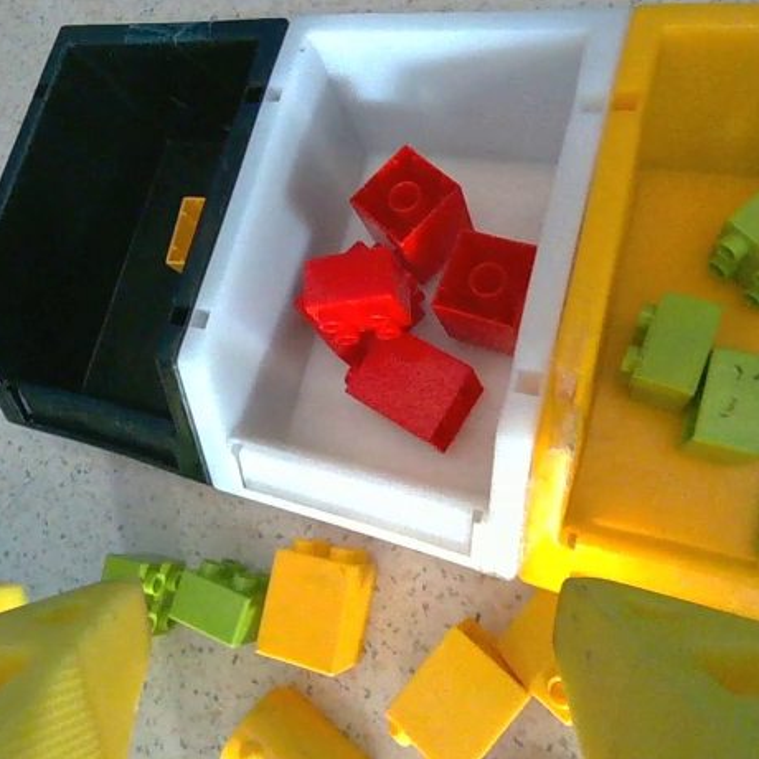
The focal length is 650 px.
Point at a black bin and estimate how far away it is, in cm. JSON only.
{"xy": [109, 249], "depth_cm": 33.2}
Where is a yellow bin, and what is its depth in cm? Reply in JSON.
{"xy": [586, 299], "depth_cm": 18.0}
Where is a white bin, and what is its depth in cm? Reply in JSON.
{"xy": [355, 482], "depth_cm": 22.6}
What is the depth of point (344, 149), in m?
0.281
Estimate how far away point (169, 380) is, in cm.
22.9
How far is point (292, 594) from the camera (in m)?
0.236
